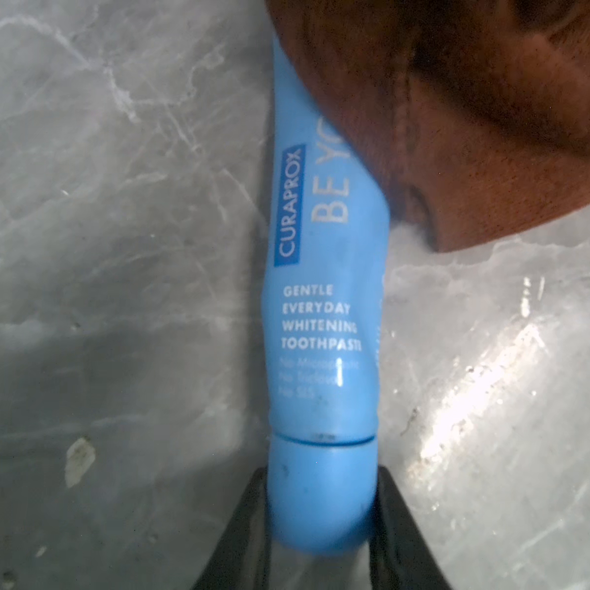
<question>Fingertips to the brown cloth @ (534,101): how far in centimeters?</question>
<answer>11.3</answer>
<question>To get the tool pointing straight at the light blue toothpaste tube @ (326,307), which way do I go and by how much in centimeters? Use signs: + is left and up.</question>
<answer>[0.1, 4.8]</answer>
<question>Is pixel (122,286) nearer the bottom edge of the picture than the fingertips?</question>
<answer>no</answer>
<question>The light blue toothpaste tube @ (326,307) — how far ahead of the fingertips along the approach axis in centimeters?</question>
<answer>1.2</answer>
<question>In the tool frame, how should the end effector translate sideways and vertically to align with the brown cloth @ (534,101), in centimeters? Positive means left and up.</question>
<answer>[-5.4, 9.2]</answer>
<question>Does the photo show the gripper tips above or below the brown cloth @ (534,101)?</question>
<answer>below</answer>
